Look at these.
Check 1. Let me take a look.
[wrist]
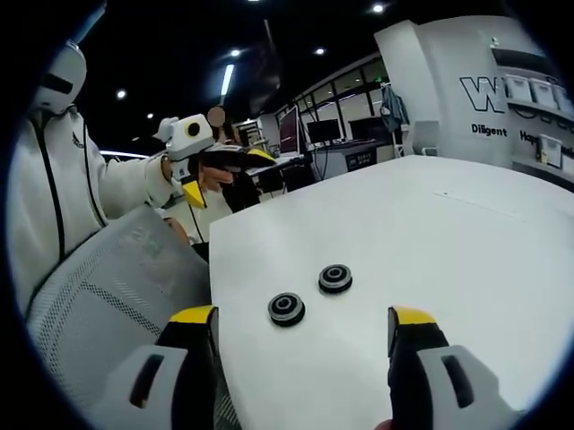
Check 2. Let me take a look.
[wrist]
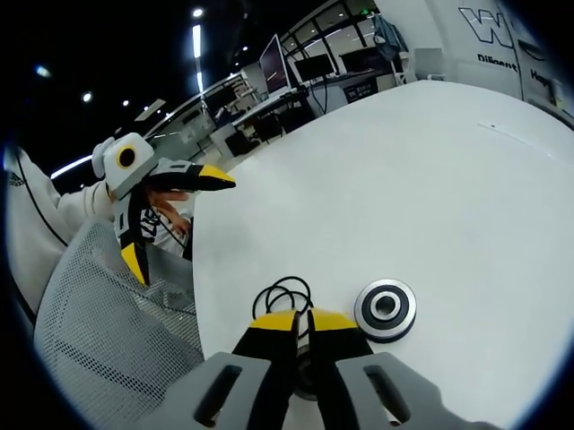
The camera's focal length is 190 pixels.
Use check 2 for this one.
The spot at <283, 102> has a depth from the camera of 62 cm.
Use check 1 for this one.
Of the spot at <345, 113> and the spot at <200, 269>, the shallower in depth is the spot at <200, 269>.
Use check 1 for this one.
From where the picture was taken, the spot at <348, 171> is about 221 cm away.
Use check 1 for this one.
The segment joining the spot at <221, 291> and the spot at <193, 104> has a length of 462 cm.
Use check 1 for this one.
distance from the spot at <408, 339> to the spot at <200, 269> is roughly 37 cm
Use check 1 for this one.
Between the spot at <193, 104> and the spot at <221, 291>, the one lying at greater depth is the spot at <193, 104>.
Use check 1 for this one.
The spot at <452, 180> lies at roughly 45 cm from the camera.
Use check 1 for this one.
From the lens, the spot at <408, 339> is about 9 cm away.
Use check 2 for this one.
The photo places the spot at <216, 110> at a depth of 287 cm.
